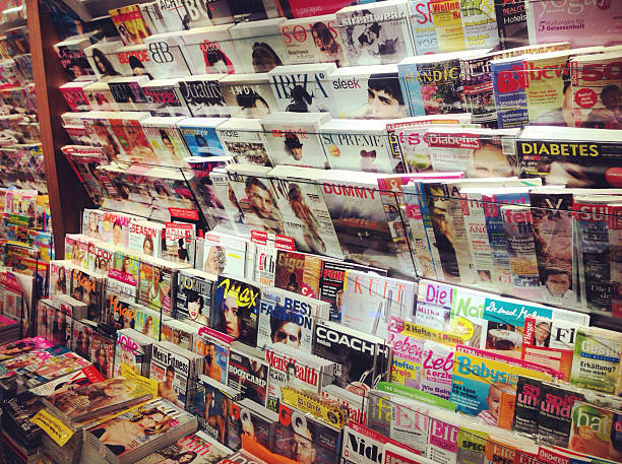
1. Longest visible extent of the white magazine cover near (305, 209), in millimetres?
around 246 millimetres
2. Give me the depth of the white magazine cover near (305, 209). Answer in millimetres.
around 2176 millimetres
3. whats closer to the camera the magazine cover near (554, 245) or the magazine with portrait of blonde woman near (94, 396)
the magazine cover
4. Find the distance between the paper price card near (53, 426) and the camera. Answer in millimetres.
around 2232 millimetres
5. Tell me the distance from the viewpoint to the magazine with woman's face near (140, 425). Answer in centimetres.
around 218.6 centimetres
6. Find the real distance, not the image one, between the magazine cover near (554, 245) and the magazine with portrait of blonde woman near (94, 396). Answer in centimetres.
around 124.6 centimetres
